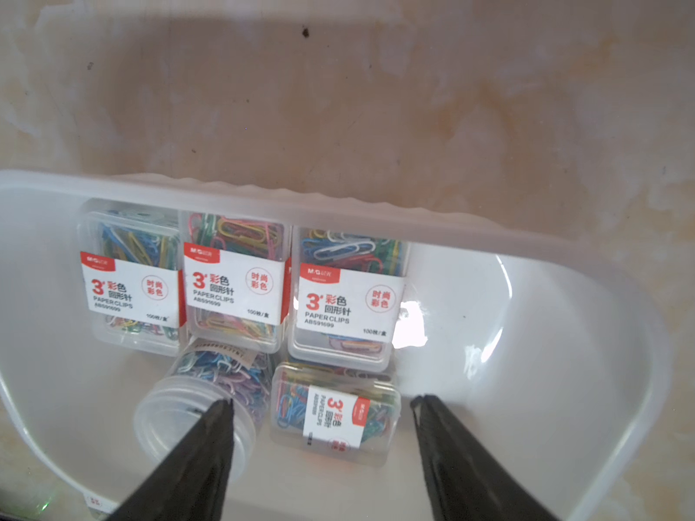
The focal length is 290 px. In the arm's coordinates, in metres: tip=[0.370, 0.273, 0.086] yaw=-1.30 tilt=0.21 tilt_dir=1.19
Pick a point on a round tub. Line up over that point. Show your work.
Round tub: pixel (192, 397)
Where the gripper would land: (340, 336)
Gap right in the picture ≈ -0.067 m
Gap up in the picture ≈ -0.024 m
Picture right, in the arm's axes = (cos(yaw), sin(yaw)) = (cos(-1.30), sin(-1.30)) = (0.267, -0.964)
Picture up, in the arm's axes = (-sin(yaw), cos(yaw)) = (0.964, 0.267)
Move = gap right × picture right + gap up × picture up = -0.067 × (0.267, -0.964) + (-0.024) × (0.964, 0.267) = (-0.041, 0.058) m
New position = tip + move = (0.370, 0.273) + (-0.041, 0.058) = (0.329, 0.331) m
Distance to move = √((-0.041)² + 0.058²) = 0.071 m
Lined up to begin with (within 0.02 m)? 0.071 ≥ 0.02, so no
